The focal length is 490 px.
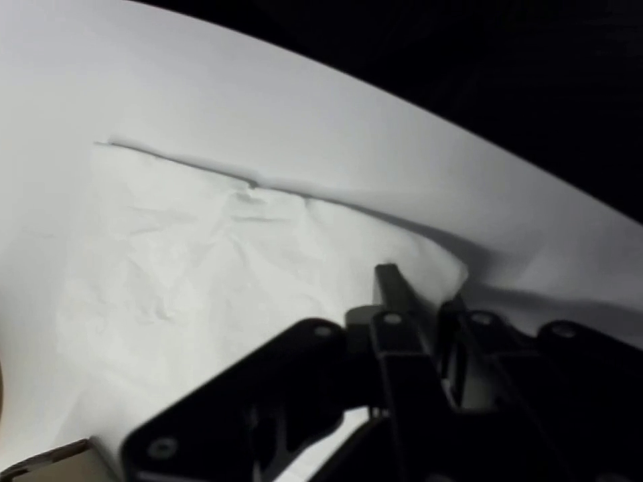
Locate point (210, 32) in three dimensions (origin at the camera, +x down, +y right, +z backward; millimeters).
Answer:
(-96, -51, -225)

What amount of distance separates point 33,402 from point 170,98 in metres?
0.182

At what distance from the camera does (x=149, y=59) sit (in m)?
0.240

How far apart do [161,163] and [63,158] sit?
7.2 cm

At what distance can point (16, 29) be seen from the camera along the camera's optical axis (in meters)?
0.286

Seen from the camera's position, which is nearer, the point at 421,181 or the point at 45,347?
the point at 421,181

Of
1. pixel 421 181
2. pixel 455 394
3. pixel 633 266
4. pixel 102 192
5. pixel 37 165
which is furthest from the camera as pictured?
pixel 37 165

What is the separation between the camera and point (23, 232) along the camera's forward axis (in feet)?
0.907

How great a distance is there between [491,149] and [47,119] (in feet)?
0.773

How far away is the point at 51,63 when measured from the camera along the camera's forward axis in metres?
0.271

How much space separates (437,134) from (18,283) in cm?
24.4

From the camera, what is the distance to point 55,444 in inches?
10.23

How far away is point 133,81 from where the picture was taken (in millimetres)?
244

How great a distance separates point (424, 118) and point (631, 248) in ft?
0.265

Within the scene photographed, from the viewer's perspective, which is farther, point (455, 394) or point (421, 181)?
point (421, 181)

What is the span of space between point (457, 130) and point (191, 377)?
15.3cm

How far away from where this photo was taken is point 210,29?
22.6 cm

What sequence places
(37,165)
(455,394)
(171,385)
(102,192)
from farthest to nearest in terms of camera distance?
(37,165) → (102,192) → (171,385) → (455,394)

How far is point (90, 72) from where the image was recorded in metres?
0.258

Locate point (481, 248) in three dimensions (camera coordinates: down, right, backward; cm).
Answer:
(0.3, 5.6, -17.2)

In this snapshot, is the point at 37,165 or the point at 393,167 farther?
the point at 37,165

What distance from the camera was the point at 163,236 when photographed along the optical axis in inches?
8.99

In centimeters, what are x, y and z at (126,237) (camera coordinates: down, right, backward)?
(-0.2, -9.5, -24.0)
